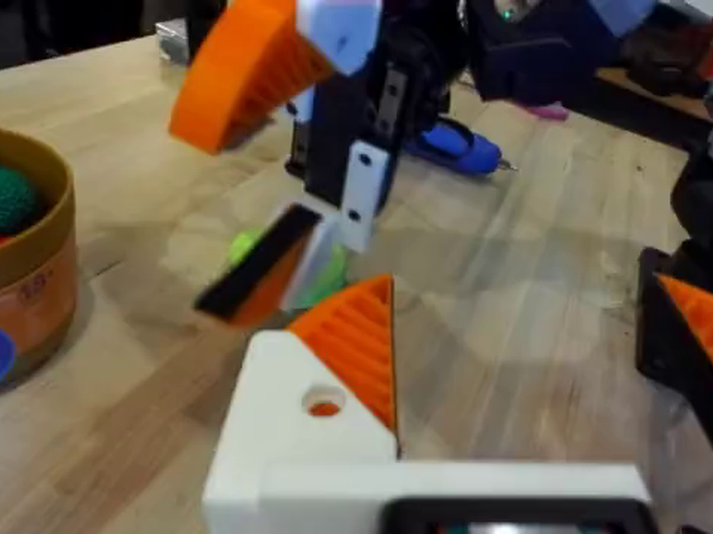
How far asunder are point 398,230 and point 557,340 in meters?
0.176

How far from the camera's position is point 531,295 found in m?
0.469

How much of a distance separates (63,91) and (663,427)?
658 mm

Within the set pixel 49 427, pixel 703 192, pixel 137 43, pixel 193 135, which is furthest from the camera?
pixel 137 43

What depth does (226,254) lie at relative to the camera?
439 millimetres

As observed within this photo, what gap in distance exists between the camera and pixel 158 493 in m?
0.280

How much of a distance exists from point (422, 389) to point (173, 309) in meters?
0.180

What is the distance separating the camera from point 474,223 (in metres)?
0.548

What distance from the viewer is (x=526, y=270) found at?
499 millimetres

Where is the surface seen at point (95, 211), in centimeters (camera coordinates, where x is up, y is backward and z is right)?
(4.5, -45.2, -20.9)

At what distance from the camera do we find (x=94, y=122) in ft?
1.850

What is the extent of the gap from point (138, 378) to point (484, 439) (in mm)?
216

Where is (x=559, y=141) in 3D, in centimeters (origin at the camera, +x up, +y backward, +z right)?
(18.5, -77.9, 29.9)

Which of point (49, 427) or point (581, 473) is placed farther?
point (49, 427)

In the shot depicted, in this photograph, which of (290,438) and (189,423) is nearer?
(290,438)

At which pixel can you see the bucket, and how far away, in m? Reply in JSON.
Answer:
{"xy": [11, 282], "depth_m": 0.270}

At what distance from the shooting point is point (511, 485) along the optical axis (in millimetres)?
79

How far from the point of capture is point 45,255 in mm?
285
